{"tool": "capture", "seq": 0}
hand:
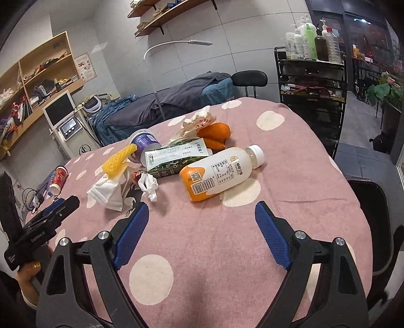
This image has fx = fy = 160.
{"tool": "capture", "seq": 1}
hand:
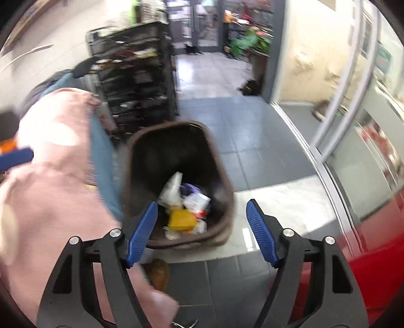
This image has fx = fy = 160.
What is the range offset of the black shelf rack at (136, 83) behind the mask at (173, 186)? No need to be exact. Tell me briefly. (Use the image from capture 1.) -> The black shelf rack at (136, 83) is farther by 143 millimetres.
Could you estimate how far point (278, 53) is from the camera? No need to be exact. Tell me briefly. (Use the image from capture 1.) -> Approximately 980 millimetres.
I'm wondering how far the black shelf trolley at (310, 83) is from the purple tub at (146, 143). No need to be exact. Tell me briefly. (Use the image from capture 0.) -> The distance is about 706 millimetres.
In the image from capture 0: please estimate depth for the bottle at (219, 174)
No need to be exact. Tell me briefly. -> Roughly 223 millimetres from the viewpoint.
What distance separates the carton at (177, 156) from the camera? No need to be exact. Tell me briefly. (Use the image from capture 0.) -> 285 millimetres or so.
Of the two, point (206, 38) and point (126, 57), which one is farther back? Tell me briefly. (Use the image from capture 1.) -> Farther: point (206, 38)
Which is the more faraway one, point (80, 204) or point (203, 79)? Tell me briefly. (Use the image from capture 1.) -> That would be point (203, 79).
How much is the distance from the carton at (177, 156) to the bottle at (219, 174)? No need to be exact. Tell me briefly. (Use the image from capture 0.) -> About 99 millimetres.
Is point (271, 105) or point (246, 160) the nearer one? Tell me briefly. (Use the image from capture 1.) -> Point (246, 160) is closest.
